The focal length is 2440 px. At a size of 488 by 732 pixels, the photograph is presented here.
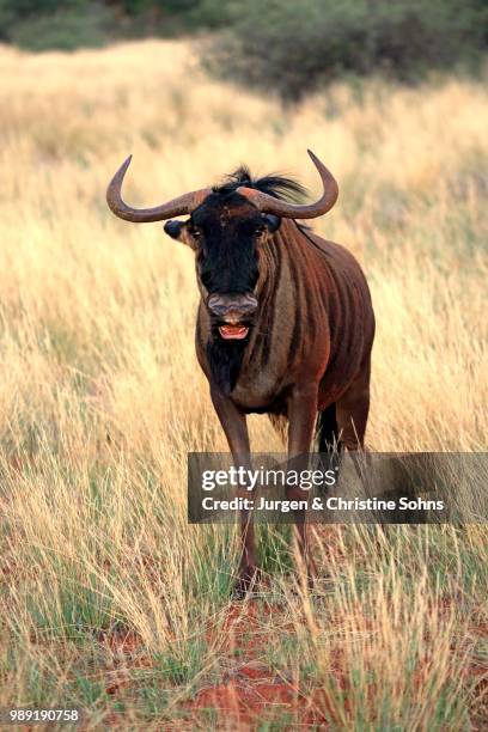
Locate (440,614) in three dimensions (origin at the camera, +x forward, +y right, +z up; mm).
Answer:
(7812, 631, -795)

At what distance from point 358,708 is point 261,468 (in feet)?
12.7

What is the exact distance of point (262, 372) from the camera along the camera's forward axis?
29.9 feet

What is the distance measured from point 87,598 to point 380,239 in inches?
439

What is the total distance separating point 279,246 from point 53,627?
1980 millimetres

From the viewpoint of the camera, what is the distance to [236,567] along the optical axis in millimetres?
9117

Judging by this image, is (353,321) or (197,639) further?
(353,321)

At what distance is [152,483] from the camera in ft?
31.4

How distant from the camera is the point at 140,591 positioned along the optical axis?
824 cm

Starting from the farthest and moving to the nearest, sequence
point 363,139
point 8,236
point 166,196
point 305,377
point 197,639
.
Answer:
point 363,139 → point 166,196 → point 8,236 → point 305,377 → point 197,639

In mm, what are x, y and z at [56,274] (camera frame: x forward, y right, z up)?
(17453, -1340, 655)

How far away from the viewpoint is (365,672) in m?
6.96

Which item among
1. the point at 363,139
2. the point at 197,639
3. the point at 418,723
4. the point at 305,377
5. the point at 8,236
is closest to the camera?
the point at 418,723

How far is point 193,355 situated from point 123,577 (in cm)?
411

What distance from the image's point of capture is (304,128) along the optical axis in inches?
1305

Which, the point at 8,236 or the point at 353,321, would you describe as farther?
the point at 8,236

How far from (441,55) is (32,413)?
3396 cm

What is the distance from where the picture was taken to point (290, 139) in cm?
3100

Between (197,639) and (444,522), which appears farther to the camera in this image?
(444,522)

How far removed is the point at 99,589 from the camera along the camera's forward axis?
855 cm

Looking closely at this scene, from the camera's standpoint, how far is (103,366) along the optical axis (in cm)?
1425

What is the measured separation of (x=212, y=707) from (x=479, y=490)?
8.97ft

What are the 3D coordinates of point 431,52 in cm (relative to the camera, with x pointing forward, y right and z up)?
(4503, 346, 580)
